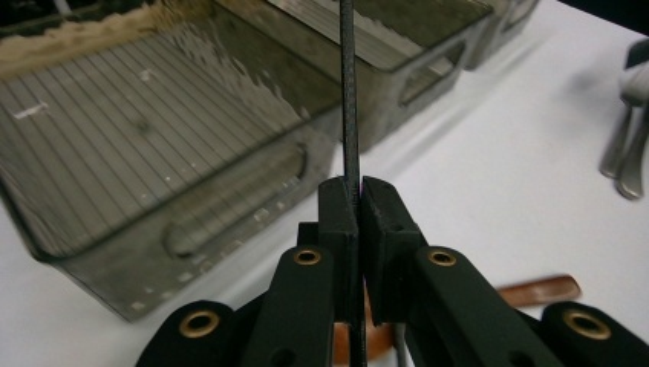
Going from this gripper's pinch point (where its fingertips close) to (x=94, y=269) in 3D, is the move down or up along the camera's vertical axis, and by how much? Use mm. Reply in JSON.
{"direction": "down", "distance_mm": 25}

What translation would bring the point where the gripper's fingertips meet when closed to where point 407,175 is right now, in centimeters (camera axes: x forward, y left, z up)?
(14.3, -5.5, 1.4)

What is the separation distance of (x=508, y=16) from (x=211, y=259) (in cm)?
34.7

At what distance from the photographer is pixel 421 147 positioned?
27.6 centimetres

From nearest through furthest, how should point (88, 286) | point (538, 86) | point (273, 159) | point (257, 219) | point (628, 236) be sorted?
point (88, 286)
point (273, 159)
point (257, 219)
point (628, 236)
point (538, 86)

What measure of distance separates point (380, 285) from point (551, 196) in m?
0.246

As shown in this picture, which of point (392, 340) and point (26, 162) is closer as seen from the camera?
point (392, 340)

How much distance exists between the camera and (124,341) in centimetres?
16.9

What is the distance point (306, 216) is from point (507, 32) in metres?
0.313

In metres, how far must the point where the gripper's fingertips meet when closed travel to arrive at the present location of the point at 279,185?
0.082

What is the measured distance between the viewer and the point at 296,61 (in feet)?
0.665

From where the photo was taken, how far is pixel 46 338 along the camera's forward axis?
0.541 ft

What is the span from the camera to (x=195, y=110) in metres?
0.266

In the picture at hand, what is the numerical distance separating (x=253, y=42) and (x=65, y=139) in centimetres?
15.3

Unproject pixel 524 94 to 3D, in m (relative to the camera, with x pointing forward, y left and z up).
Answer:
(0.337, -0.204, 0.092)

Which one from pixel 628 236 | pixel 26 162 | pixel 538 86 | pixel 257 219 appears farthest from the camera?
pixel 538 86

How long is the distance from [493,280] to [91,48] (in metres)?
0.376

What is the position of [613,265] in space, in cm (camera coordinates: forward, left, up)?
(22.9, -20.0, -5.7)

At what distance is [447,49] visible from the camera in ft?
0.820

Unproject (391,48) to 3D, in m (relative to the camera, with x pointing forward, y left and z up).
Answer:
(0.355, -0.071, 0.146)

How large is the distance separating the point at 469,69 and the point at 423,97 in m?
0.117

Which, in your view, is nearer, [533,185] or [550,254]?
[550,254]

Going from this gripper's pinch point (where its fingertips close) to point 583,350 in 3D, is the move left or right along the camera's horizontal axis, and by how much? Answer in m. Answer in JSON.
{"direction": "right", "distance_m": 0.029}

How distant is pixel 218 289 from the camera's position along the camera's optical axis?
0.190m

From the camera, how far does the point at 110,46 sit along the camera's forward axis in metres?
0.304

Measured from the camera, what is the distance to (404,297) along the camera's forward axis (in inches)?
3.01
